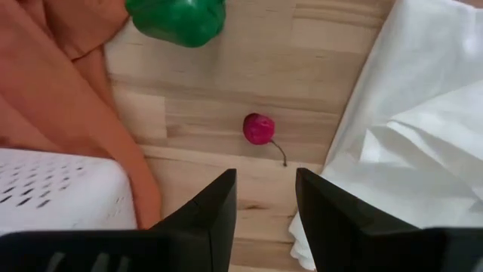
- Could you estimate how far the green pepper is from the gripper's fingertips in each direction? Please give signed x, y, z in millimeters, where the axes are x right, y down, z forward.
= (-43, -78, 17)
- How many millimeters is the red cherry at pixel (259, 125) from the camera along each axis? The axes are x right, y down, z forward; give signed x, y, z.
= (9, -8, 175)
